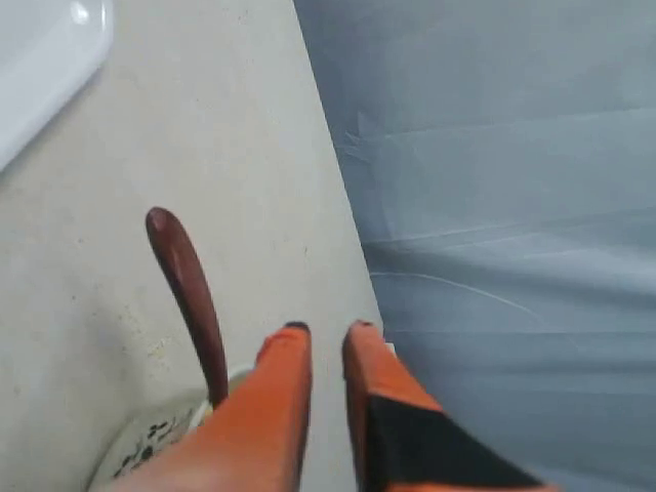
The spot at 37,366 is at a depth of 18 cm.
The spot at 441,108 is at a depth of 68 cm.
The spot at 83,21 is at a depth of 20 cm.
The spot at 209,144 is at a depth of 31 cm.
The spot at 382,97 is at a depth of 68 cm.
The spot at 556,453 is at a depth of 132 cm.
